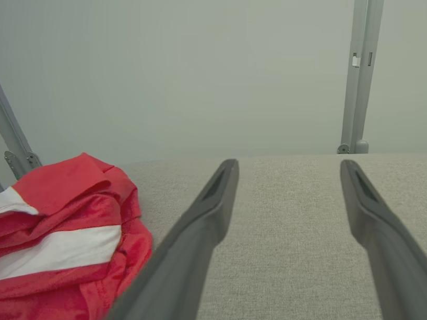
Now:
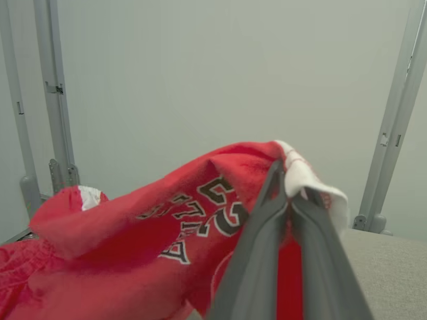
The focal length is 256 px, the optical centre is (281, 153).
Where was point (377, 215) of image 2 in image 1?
[359, 141]
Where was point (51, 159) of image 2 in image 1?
[6, 152]
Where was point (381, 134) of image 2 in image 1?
[352, 55]
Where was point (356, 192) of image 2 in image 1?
[334, 121]
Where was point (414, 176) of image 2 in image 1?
[390, 93]
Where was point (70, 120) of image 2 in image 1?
[11, 105]
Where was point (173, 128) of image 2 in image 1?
[126, 89]
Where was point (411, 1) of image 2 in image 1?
out of view
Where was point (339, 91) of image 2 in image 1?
[299, 11]
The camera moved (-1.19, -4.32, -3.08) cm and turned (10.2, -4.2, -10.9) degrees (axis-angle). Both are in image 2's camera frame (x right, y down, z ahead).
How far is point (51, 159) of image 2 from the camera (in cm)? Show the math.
Same point in image 1: (6, 152)
Lens distortion: too large to triangulate
Depth by eye ~ 81.6 cm
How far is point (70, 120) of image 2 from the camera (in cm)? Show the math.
Same point in image 1: (11, 105)
Lens distortion: too large to triangulate
Depth by eye ~ 81.6 cm
